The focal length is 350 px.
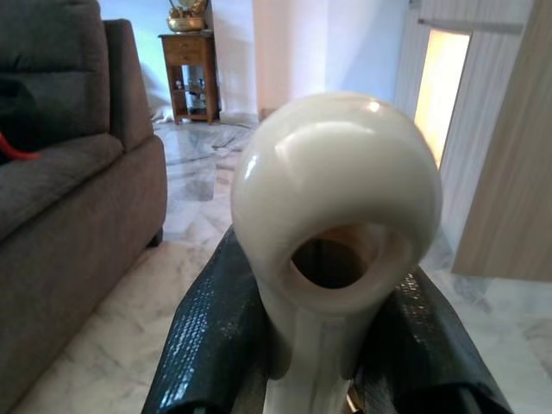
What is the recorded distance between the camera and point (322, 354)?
6.7 cm

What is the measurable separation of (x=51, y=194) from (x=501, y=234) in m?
1.267

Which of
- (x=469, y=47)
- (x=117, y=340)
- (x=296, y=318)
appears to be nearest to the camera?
(x=296, y=318)

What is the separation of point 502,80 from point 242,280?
1146 millimetres

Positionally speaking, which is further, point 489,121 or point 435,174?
point 489,121

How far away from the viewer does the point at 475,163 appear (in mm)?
1104

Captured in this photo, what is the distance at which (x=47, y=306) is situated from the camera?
2.687 feet

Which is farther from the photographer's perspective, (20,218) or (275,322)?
(20,218)

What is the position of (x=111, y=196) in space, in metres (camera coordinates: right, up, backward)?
(-0.459, 0.021, -0.968)

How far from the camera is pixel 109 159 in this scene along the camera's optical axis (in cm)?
95.7

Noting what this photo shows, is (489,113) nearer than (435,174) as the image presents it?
No

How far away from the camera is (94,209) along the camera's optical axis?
906 mm

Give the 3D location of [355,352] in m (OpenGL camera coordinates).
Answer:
(0.015, -0.029, -0.069)

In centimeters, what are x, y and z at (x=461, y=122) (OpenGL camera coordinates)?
(65.1, 29.2, -125.6)

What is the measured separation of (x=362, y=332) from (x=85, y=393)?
3.412ft

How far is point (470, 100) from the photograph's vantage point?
1192 mm

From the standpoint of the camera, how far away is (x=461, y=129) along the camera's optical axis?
1.249m

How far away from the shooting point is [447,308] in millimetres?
72

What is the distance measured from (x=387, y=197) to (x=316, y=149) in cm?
1.5

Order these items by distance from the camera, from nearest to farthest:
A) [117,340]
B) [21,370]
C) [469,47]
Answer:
[21,370], [117,340], [469,47]

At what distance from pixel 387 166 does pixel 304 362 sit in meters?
0.041

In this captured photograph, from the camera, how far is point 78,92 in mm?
916

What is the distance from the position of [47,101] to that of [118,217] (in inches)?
13.66
